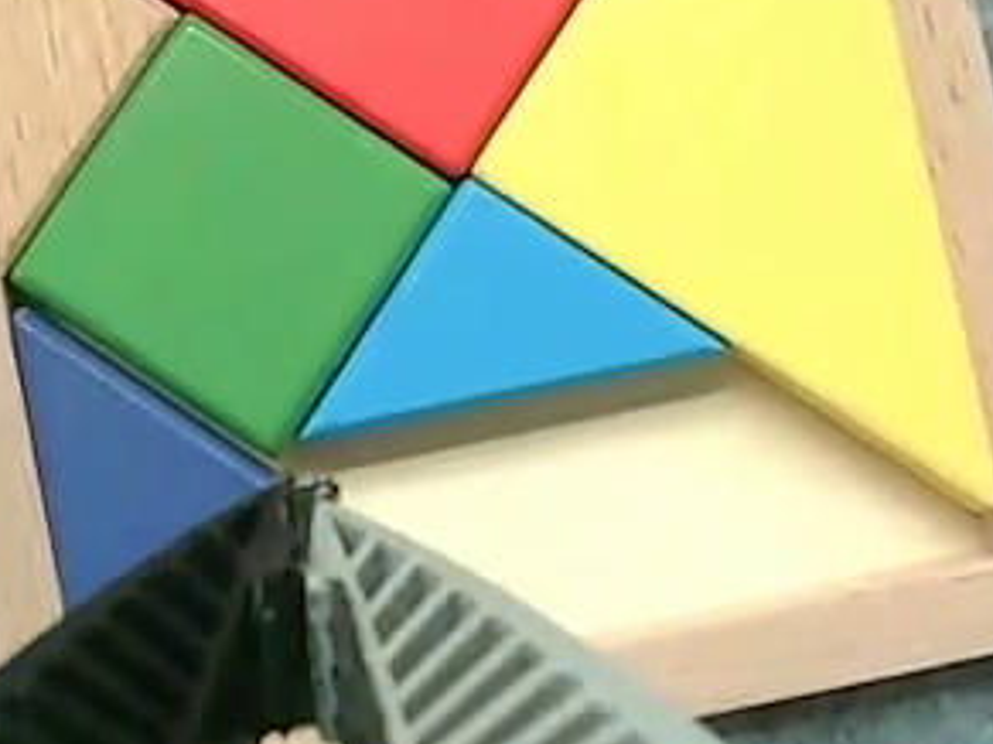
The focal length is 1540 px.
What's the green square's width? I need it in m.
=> 0.036 meters.
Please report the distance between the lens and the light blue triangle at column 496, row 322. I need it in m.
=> 0.167 meters.
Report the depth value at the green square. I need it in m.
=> 0.168 meters.
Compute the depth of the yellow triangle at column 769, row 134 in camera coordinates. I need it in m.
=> 0.168 meters.
